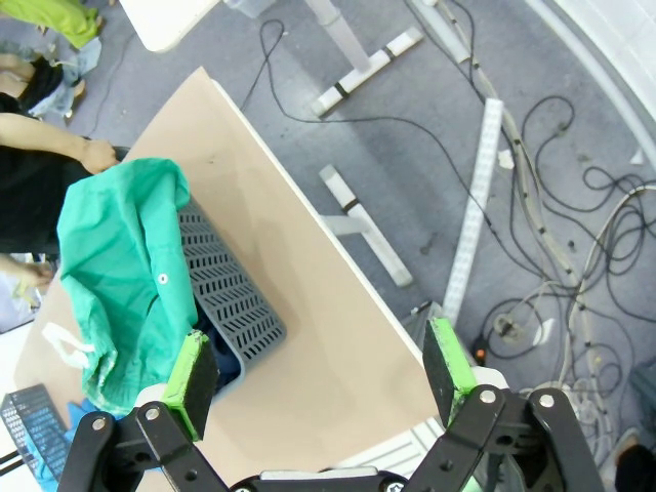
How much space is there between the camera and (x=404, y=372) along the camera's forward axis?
443mm

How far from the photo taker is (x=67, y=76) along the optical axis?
1.684 meters

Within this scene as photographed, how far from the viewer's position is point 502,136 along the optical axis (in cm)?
115.2

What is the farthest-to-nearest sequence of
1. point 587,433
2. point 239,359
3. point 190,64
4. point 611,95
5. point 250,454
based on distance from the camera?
point 190,64, point 587,433, point 611,95, point 250,454, point 239,359

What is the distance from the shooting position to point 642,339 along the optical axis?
1025 millimetres

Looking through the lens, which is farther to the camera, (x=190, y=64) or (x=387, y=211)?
(x=190, y=64)

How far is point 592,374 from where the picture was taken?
110.5 centimetres

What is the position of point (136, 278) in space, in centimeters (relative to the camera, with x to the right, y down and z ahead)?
(-25.0, 2.9, 44.4)

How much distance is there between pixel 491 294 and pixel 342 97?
894 mm

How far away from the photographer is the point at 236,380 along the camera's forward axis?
37.2 centimetres

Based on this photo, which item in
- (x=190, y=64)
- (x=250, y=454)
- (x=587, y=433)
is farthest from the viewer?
(x=190, y=64)

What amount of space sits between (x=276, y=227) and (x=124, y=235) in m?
0.194

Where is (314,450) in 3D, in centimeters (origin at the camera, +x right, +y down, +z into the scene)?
(-2.2, 28.6, 50.0)

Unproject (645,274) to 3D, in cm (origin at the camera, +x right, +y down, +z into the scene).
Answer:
(115.0, 6.7, 100.8)

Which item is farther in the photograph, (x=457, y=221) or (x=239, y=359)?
(x=457, y=221)

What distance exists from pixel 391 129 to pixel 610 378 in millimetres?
1268

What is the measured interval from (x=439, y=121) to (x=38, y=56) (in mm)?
2327

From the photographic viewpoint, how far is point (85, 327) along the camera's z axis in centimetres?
35.5

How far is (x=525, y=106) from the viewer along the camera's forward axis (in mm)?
1113

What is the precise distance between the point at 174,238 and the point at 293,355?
22.6 centimetres

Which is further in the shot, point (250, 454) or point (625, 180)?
point (625, 180)

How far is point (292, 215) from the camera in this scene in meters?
0.469

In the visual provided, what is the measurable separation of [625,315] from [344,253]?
123.7cm
